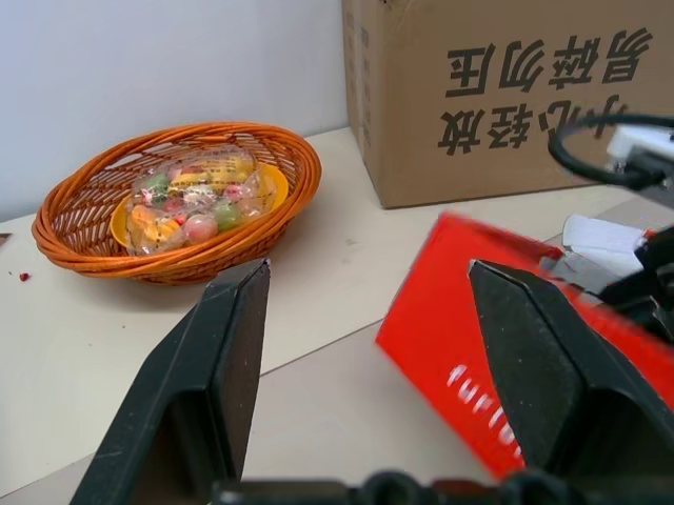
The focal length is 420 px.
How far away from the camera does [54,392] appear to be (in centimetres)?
31.0

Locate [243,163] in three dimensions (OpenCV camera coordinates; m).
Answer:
(-0.104, -0.100, 0.466)

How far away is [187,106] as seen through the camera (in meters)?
0.553

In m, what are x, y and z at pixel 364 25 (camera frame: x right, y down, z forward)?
(0.029, -0.235, 0.427)

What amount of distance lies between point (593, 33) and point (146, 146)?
1.636 feet

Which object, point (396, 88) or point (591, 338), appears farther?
point (396, 88)

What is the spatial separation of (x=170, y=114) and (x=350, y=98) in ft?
0.797

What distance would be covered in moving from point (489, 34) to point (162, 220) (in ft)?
1.155

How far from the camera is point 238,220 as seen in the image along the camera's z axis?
16.07 inches

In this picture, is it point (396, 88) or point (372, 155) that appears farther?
point (372, 155)

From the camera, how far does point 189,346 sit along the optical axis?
0.066 metres

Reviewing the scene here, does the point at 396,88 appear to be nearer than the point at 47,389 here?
No

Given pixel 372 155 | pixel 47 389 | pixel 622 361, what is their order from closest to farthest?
pixel 622 361 → pixel 47 389 → pixel 372 155

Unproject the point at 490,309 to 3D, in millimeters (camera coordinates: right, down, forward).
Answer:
(35, 13, 93)

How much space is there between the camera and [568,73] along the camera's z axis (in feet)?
1.350

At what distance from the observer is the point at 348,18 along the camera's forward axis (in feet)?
1.668

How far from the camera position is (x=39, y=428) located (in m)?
0.287

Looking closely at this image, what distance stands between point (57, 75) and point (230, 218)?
0.941 feet

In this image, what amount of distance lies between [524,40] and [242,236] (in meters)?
0.320

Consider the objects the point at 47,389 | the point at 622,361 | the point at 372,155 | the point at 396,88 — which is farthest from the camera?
the point at 372,155

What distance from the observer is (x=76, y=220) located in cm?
42.5

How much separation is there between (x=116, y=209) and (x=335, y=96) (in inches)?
14.09

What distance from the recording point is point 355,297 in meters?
0.373
